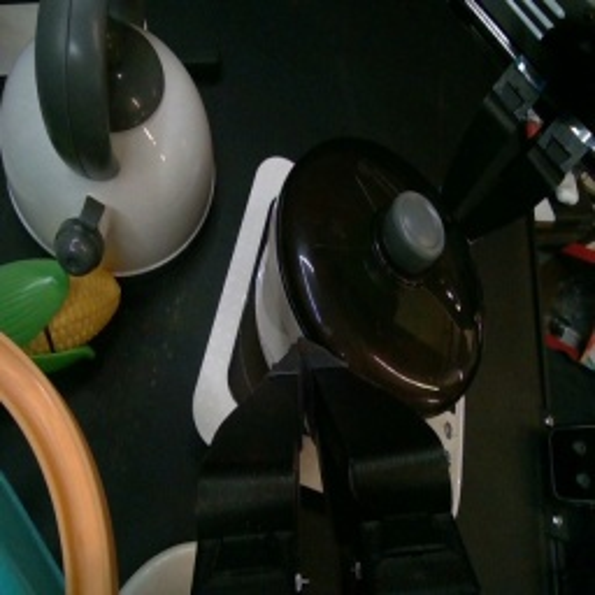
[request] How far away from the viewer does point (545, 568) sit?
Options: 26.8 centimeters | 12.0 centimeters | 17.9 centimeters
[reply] 26.8 centimeters
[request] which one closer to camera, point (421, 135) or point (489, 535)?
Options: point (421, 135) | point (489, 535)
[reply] point (489, 535)
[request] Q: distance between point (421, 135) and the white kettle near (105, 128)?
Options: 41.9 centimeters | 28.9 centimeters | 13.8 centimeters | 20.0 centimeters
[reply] 28.9 centimeters
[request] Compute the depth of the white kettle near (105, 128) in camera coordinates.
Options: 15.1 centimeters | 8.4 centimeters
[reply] 15.1 centimeters
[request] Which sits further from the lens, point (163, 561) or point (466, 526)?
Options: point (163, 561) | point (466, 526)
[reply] point (466, 526)
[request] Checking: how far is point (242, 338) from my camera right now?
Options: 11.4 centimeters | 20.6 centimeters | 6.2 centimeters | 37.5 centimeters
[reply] 20.6 centimeters
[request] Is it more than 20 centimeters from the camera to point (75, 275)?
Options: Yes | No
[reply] No
